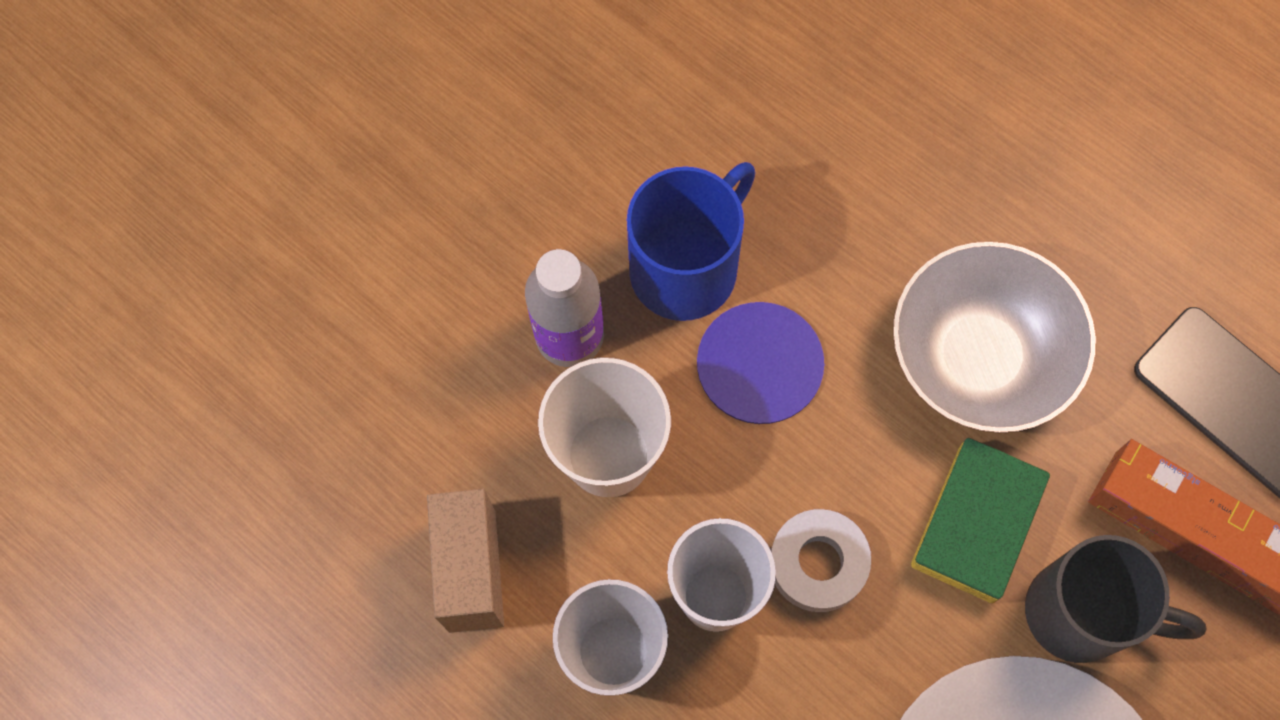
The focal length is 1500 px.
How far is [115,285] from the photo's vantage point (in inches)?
44.99

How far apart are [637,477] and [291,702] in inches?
11.53

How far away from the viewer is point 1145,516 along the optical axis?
104.1 cm

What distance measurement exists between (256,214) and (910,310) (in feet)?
1.66

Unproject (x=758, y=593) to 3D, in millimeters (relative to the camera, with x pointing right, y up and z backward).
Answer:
(79, -156, -1002)

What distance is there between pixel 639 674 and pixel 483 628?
11.7cm

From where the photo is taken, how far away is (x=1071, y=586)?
1059 mm

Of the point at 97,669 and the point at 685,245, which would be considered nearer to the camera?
the point at 97,669

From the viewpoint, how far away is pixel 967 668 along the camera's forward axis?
102.5cm

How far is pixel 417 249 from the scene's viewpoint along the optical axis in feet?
3.77

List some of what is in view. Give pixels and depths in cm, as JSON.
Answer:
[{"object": "bowl", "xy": [994, 336], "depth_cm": 111.8}]

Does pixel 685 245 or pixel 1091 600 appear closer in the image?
pixel 1091 600

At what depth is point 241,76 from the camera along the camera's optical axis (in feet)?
3.93

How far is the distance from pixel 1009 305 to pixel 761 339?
0.616ft

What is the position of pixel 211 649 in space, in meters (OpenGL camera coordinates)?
(-0.303, -0.204, -1.057)

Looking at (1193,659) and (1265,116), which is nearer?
(1193,659)

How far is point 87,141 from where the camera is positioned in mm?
1181

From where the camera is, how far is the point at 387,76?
1.20m
